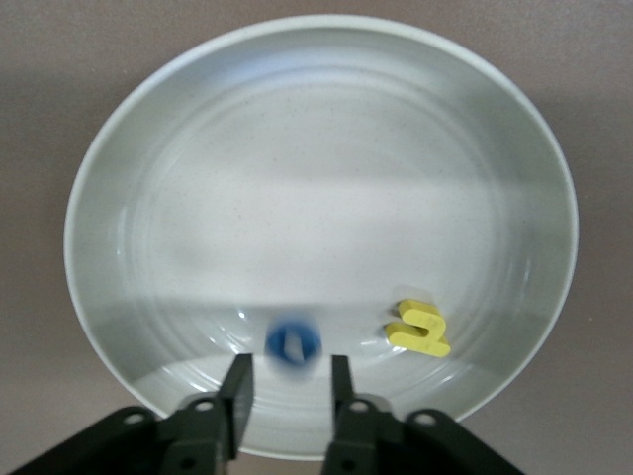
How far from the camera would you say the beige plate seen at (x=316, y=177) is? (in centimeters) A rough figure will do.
15 centimetres

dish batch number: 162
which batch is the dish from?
The dish is from batch 162.

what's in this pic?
A round whitish dish on a brownish surface with a yellow curved piece and a blurry blue object in it, and two black gripper fingers at the bottom edge.

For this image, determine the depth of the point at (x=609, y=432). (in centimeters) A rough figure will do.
23 centimetres

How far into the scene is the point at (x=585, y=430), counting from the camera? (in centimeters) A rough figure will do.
23 centimetres

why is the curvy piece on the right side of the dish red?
It's not red, it's yellow.

